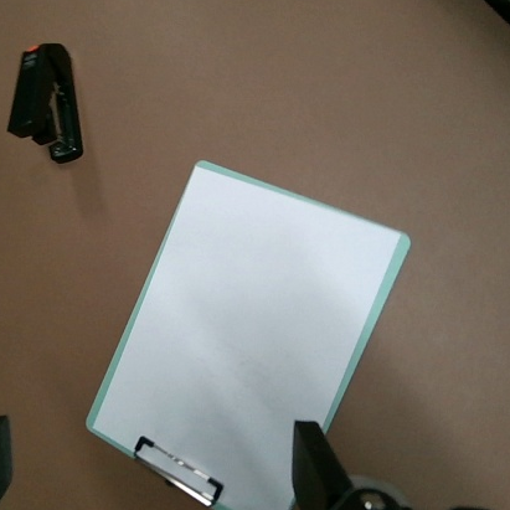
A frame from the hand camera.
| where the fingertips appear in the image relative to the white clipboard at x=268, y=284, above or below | Below. |
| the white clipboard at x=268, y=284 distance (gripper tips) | 31.3 cm. |
